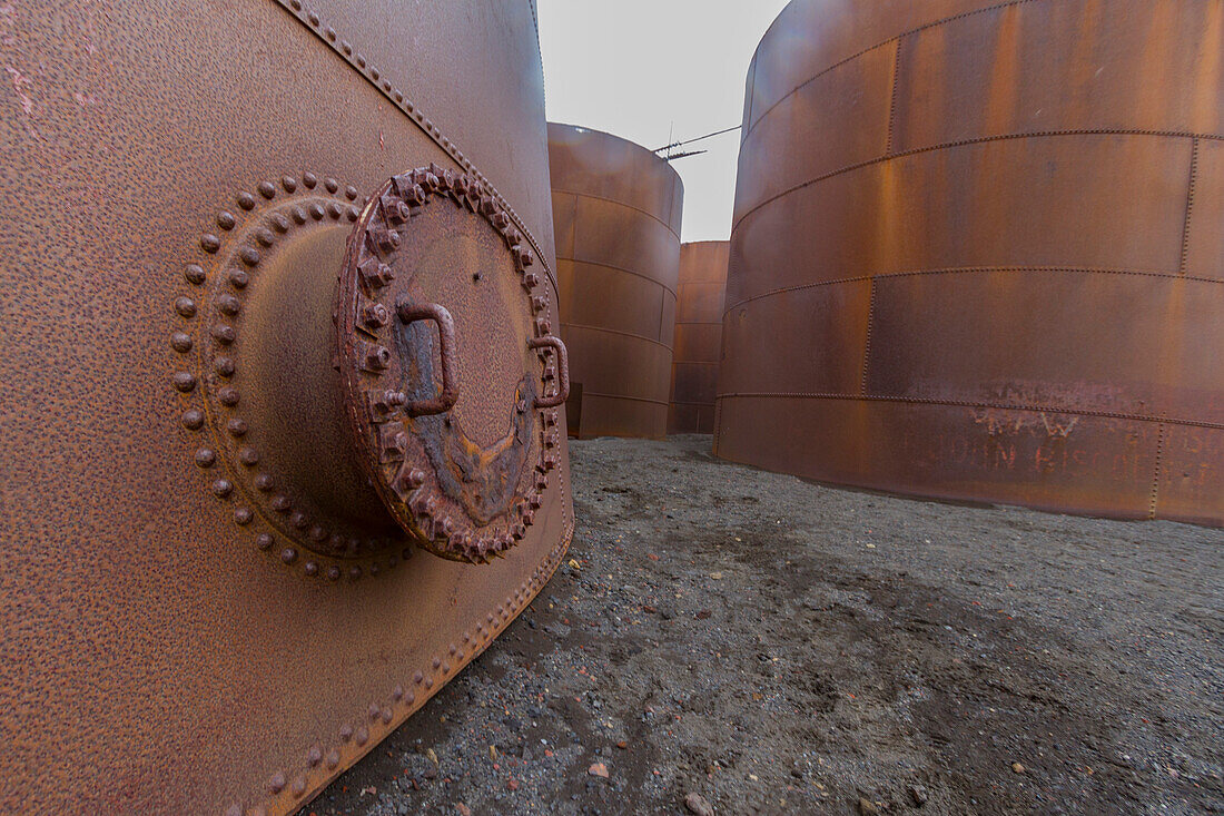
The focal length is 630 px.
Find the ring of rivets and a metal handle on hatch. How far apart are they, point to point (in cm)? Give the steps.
Ring of rivets: pixel (221, 377), depth ≈ 101.9 cm
Metal handle on hatch: pixel (443, 350), depth ≈ 101.1 cm
Offset across the image ≈ 36.6 cm
Depth offset = 101.9 - 101.1 = 0.8 cm
Total distance = √(offset across the image² + depth offset²) = √(36.6² + 0.8²) = 36.6 cm
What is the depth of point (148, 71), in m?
0.977
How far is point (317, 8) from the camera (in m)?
1.155
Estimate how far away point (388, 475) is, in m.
0.993
